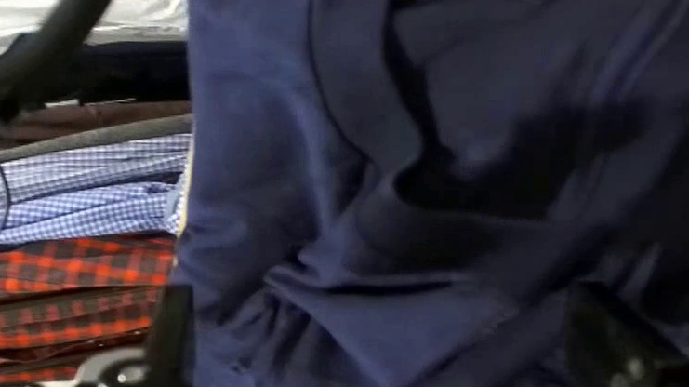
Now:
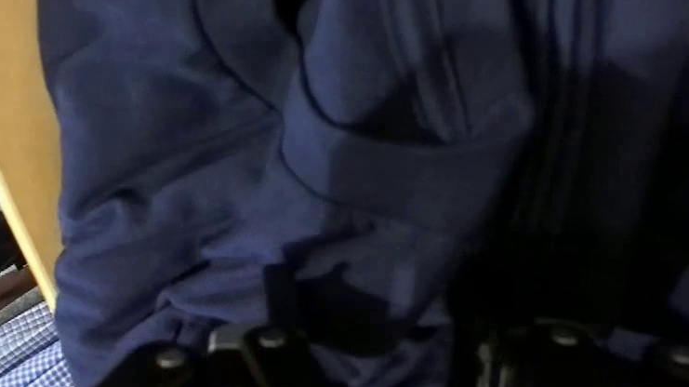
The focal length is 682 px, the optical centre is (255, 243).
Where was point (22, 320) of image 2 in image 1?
[73, 155]
